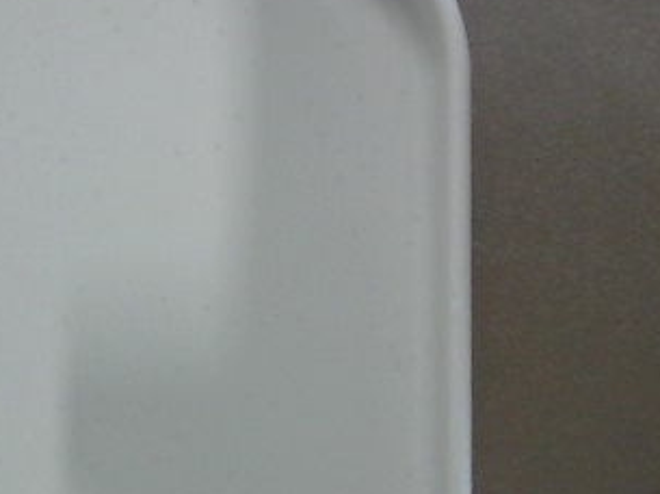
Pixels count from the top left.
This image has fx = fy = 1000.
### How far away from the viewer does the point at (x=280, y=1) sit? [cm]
Approximately 16.8 cm.

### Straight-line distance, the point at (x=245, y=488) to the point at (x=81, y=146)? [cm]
Approximately 6.4 cm.

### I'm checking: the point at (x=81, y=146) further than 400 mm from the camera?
No.

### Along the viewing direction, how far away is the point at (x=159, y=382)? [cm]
Approximately 17.3 cm.

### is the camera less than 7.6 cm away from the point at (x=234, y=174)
No.

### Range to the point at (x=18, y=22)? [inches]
Approximately 6.8 in.

